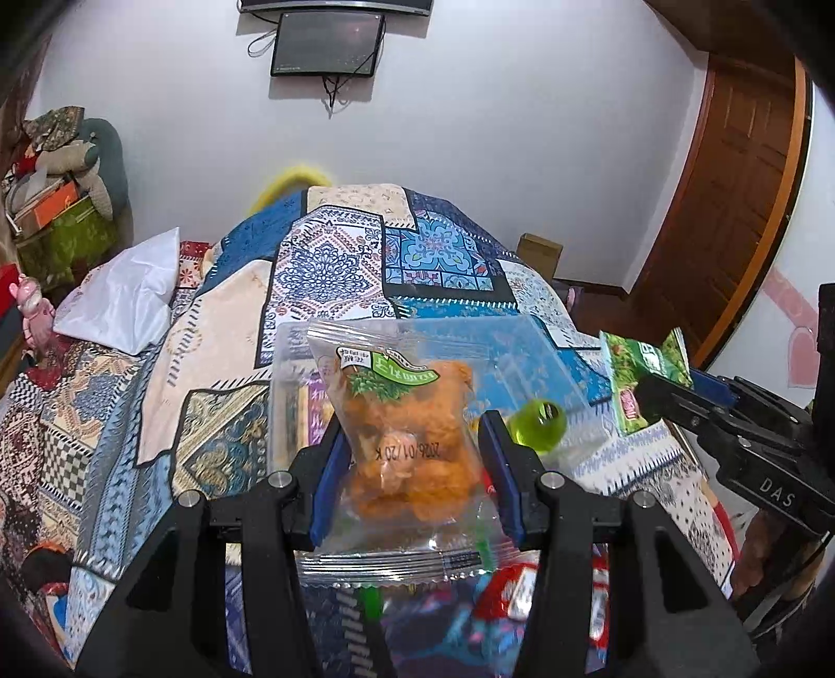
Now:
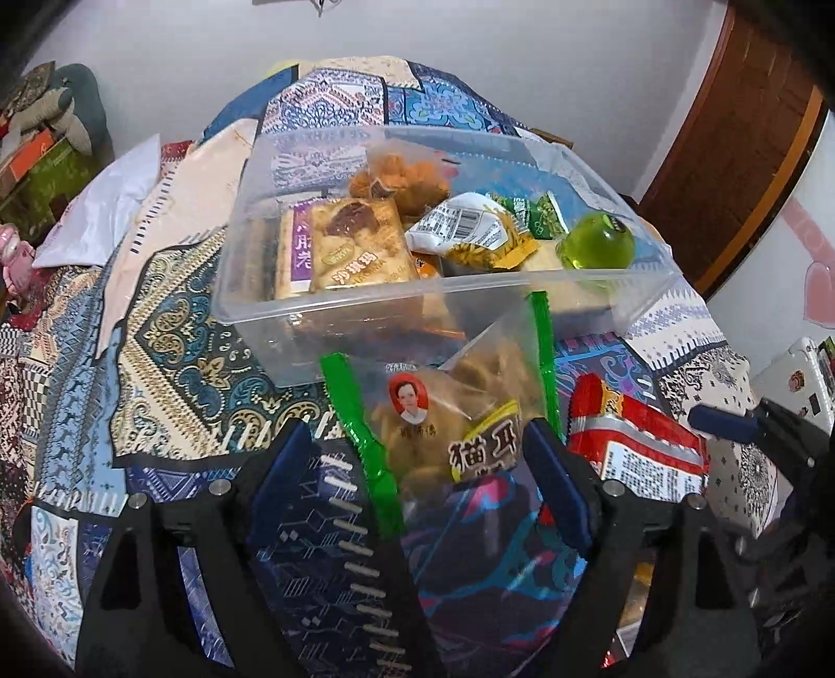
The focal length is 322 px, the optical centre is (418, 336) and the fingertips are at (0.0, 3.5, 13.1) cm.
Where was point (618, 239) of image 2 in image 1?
[550, 424]
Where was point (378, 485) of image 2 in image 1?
[367, 591]
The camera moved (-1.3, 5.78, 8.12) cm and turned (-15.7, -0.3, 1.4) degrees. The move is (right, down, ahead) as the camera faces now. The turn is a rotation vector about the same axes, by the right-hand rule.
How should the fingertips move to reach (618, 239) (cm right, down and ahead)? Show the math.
In image 1: (550, 424)
Lens distortion: too large to triangulate
Estimated depth: about 15.6 cm
Right of the camera: about 11.7 cm
Down from the camera: about -5.7 cm
From the fingertips = (right, down, depth) - fingertips = (11.7, -5.7, 15.6) - (0.0, 3.5, 13.1) = (11.7, -9.2, 2.5) cm
Is that point where the fingertips would close? no
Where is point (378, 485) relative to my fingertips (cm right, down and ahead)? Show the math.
In image 1: (367, 591)
Lens distortion: too large to triangulate
Estimated depth: about 11.3 cm
Right of the camera: about -1.5 cm
Down from the camera: about 5.7 cm
From the fingertips = (right, down, depth) - fingertips = (-1.5, 5.7, 11.3) - (0.0, 3.5, 13.1) = (-1.5, 2.2, -1.8) cm
Is that point where the fingertips would close? maybe
